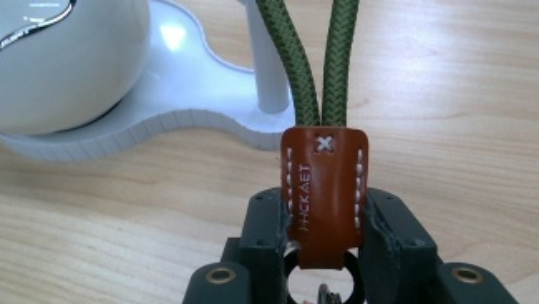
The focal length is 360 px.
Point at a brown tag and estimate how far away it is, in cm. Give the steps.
Pixel: (324, 152)
Endpoints: (325, 127), (325, 268)
Size in pixels = 268 - 127 = 141 px
True size: about 3.7 cm
Depth = focal length * true size / size in pixels = 360 * 3.7 / 141 = 9.4 cm
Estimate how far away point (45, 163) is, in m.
0.230
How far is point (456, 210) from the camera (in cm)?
20.4
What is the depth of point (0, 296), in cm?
18.5
